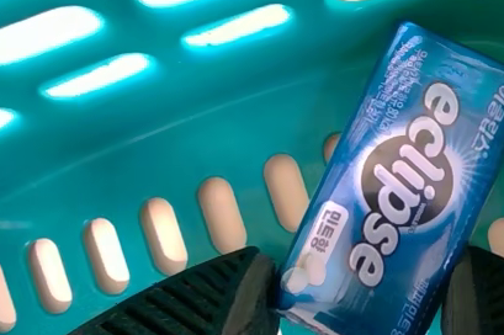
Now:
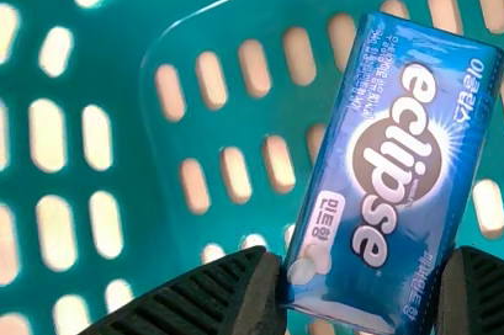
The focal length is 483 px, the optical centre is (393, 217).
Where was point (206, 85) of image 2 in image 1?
[41, 281]
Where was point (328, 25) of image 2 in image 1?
[197, 191]
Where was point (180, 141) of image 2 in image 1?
out of view
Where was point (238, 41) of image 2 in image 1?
[80, 220]
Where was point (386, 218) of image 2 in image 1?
moved
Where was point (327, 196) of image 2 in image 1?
moved
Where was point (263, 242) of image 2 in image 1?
out of view
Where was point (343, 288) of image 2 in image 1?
moved
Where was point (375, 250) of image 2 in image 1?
moved
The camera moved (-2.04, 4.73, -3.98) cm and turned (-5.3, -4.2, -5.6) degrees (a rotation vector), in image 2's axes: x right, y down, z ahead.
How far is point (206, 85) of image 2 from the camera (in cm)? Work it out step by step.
Match in image 1: (41, 281)
Lens distortion: too large to triangulate
Depth ≈ 18.7 cm
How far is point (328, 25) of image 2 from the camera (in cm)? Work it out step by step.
Match in image 1: (197, 191)
Lens distortion: small
Corrected for the turn = (197, 191) rotated by (5.3, 4.2, 5.6) degrees = (241, 130)
Disparity in y = 130 - 25 = 105 px
Pixels from centre = 130 - 217 = -87 px
Depth = (focal length × move down - pixels from centre × move ahead) / disparity = (483 × 4.73 - (-87) × (-3.98)) / 105 = (2284.59 - 346.26) / 105 = 1938.33 / 105 = 18.5 cm
